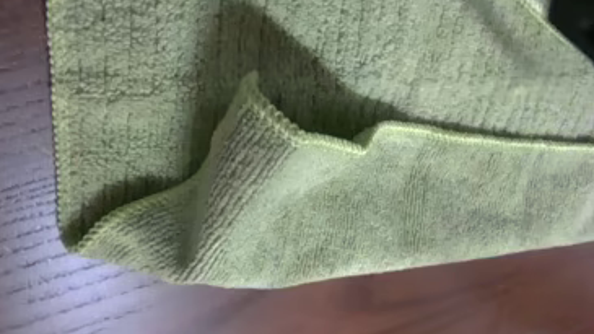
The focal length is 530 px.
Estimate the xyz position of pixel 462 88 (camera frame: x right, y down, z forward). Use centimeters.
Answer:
(6.8, -3.2, 23.6)

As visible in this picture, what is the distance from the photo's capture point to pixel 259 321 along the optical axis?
0.238 meters

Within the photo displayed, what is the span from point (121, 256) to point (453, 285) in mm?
190

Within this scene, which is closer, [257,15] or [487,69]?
[257,15]

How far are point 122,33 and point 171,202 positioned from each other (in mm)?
60

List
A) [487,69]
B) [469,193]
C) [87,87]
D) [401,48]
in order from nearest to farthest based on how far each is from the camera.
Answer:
[87,87] < [401,48] < [487,69] < [469,193]

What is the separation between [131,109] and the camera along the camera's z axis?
16.4 centimetres

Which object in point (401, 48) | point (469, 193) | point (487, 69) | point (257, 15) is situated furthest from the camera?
point (469, 193)

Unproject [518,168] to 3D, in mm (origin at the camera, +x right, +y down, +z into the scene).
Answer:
(106, 1, 276)

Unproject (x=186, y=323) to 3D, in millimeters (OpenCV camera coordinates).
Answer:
(-47, 66, 216)

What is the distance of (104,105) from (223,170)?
0.044 meters

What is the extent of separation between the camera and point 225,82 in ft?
0.583

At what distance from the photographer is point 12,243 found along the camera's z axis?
0.162m

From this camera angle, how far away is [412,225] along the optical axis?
253 mm

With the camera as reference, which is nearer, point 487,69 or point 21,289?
point 21,289

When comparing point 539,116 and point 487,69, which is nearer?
point 487,69

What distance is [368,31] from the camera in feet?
0.649

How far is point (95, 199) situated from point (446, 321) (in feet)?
0.721

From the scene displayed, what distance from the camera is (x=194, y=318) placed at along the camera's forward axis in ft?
0.712

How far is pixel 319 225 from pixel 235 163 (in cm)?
5.9

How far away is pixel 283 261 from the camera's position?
0.705 ft

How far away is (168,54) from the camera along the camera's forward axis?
0.529 ft

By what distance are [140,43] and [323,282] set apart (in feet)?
0.462
